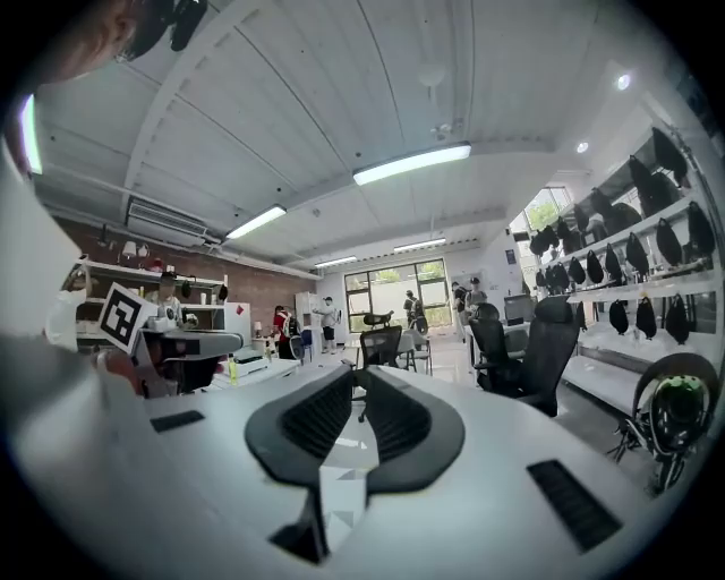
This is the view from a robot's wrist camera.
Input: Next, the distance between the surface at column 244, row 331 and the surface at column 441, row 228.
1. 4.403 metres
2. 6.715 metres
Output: 1.
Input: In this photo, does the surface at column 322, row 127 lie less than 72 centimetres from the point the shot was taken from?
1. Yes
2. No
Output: 2.
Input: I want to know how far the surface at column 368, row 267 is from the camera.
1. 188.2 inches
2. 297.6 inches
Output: 1.
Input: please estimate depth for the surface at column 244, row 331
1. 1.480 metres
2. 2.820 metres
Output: 2.
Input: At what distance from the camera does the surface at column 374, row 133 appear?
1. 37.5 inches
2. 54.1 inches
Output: 2.
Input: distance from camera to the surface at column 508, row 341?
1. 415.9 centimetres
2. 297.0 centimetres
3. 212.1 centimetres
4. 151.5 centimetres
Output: 4.
